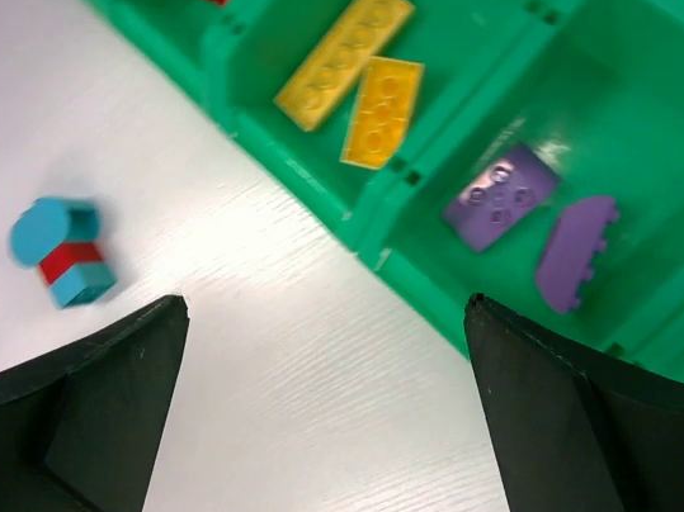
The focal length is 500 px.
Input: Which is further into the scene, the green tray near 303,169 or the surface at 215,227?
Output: Looks like the surface at 215,227.
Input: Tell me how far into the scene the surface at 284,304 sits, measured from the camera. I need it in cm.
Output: 33.2 cm.
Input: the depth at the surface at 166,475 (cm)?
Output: Maybe 36.5 cm.
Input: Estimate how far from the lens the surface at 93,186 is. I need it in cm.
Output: I'd estimate 37.6 cm.
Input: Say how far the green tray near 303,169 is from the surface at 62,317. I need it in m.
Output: Looks like 0.249 m.
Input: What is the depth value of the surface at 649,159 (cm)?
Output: 26.6 cm or so.
